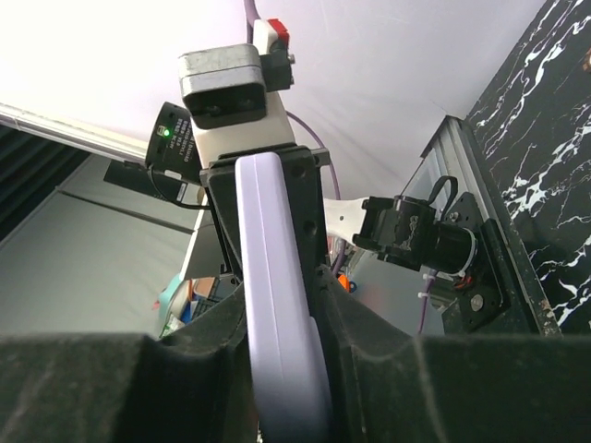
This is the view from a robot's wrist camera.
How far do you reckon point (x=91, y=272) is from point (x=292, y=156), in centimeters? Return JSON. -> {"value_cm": 301.2}
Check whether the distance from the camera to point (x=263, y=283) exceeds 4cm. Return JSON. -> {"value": true}
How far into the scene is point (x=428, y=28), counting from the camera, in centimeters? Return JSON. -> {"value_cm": 56.5}
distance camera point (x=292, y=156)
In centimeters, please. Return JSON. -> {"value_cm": 20.7}
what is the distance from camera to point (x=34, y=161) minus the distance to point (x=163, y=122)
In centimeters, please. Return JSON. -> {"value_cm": 259.1}
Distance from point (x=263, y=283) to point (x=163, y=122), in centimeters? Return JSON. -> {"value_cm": 22.5}
